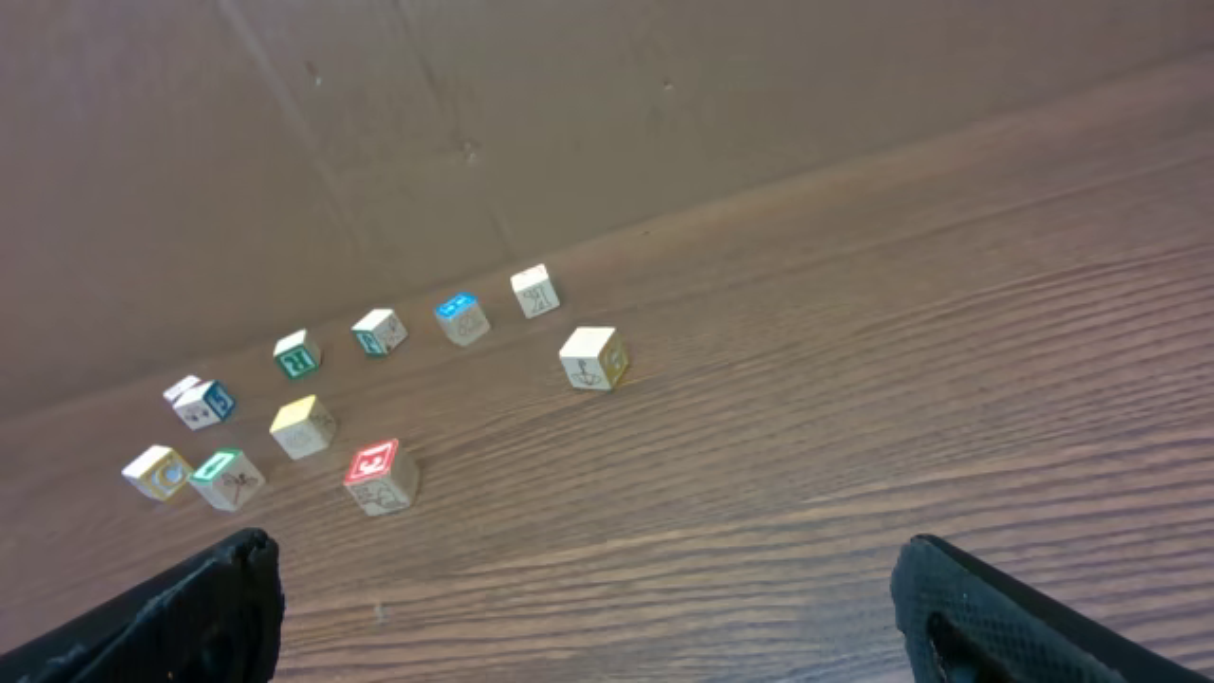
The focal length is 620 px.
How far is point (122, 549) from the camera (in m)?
0.438
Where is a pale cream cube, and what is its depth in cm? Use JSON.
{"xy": [592, 351], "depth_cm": 38.3}
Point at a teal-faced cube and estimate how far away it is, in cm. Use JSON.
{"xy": [296, 351], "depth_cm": 56.4}
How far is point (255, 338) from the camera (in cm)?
71.2
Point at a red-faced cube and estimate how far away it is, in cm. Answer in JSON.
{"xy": [382, 477], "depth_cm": 35.4}
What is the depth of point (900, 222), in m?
0.440
